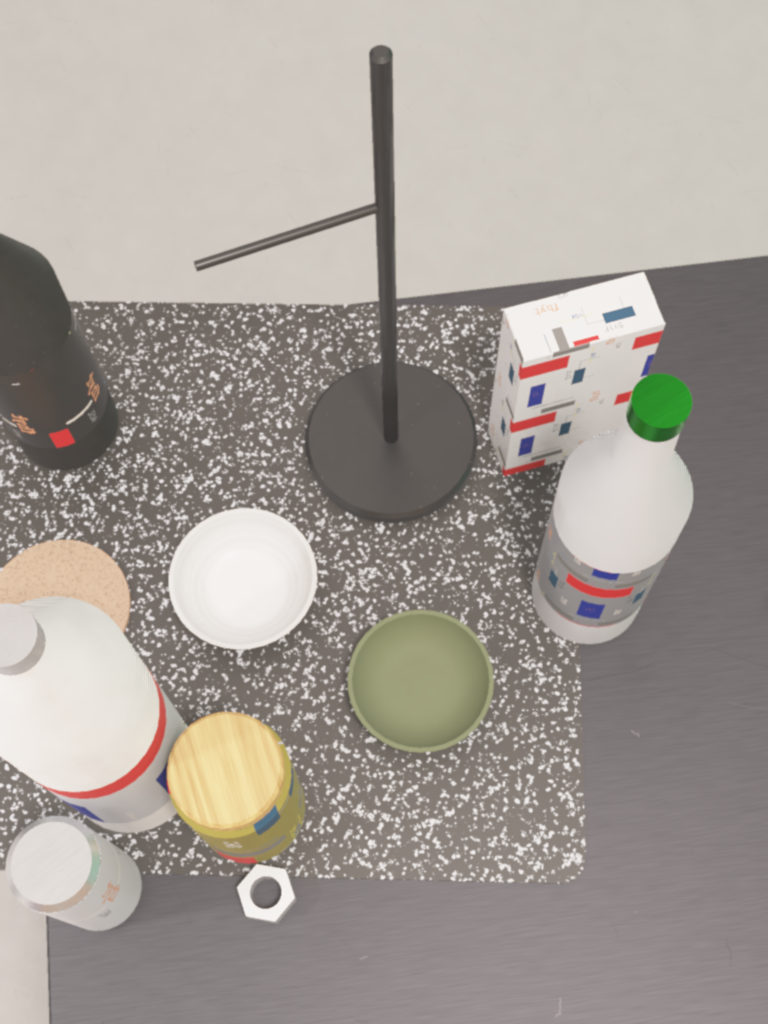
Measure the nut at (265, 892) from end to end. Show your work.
Actual size ≈ 3.7 cm
Edges: (257, 865), (275, 922)
Size in pixels = sqrt((275 - 257)^2 + (922 - 865)^2) = 60 px
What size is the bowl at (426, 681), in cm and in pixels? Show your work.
Actual size ≈ 9.7 cm
Edges: (348, 681), (493, 681)
Size in pixels = 493 - 348 = 145 px
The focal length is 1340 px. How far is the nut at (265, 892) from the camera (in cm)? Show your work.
Distance from the camera = focal length * actual size / size in pixels = 1340 * 3.7 / 60 = 82.6 cm
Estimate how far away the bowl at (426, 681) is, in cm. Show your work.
Distance from the camera = focal length * actual size / size in pixels = 1340 * 9.7 / 145 = 89.6 cm
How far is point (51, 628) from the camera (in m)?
0.644
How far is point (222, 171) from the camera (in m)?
2.063
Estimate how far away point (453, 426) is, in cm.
97.5
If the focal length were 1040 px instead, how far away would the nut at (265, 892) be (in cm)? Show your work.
Distance from the camera = focal length * actual size / size in pixels = 1040 * 3.7 / 60 = 64.1 cm
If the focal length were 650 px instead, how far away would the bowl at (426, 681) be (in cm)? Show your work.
Distance from the camera = focal length * actual size / size in pixels = 650 * 9.7 / 145 = 43.5 cm
